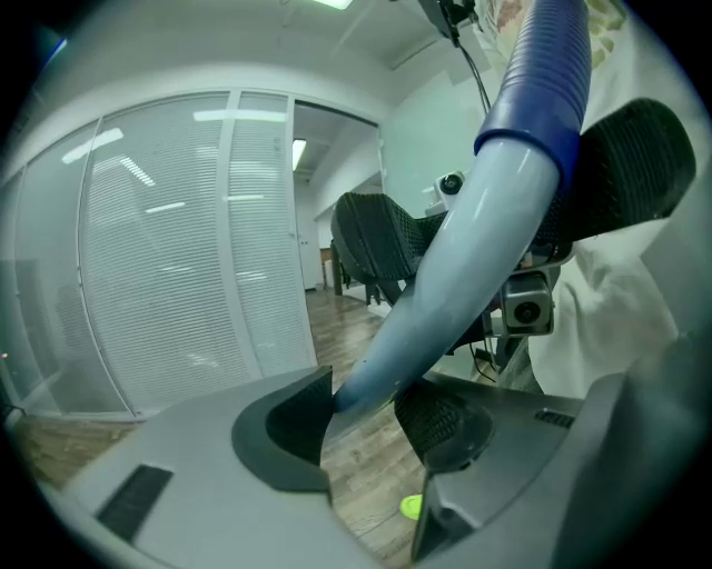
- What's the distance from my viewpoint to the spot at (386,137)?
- 1.36 meters
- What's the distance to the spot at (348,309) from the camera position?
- 3.17 meters
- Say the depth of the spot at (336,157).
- 3.11 meters
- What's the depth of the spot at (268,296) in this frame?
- 1.09 meters
